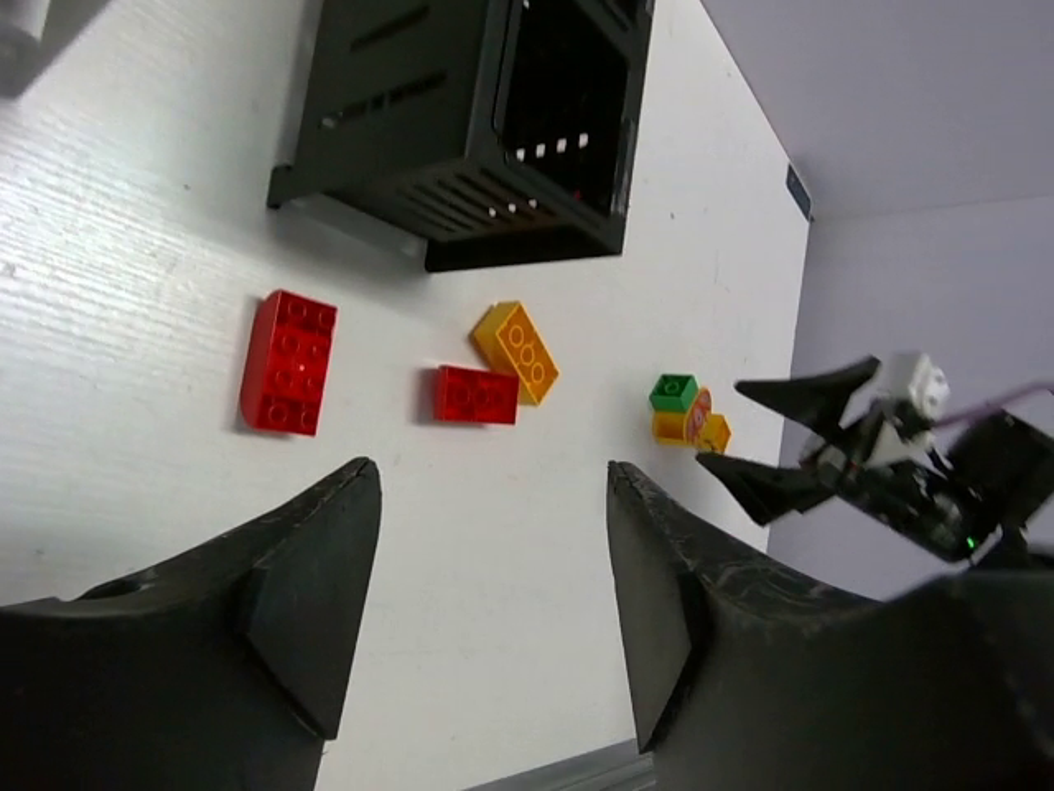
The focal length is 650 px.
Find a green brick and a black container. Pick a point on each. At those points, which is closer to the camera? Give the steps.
Green brick: pixel (676, 391), depth ≈ 57.9 cm
Black container: pixel (470, 122), depth ≈ 21.9 cm
Depths: 21.9 < 57.9
Closer: black container
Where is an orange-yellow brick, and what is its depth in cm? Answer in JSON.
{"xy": [511, 345], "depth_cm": 40.8}
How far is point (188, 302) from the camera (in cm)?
27.7
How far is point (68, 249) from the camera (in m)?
0.242
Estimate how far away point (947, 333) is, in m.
0.831
